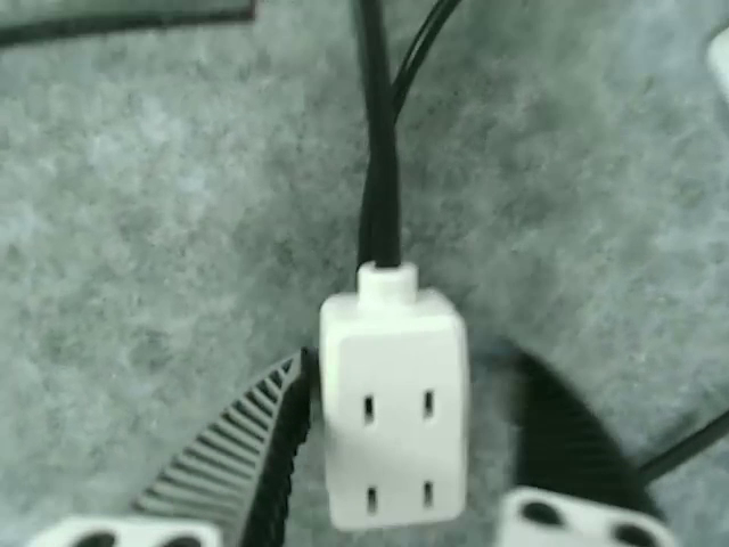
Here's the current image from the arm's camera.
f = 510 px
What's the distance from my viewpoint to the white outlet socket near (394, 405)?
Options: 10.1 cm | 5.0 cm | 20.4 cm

10.1 cm

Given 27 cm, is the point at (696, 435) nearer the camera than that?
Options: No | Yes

Yes

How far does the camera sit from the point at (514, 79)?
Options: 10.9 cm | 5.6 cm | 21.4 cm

10.9 cm

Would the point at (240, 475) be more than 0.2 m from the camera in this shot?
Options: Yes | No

No

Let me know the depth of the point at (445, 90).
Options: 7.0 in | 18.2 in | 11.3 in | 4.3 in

4.3 in

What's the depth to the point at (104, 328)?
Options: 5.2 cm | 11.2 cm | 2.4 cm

11.2 cm

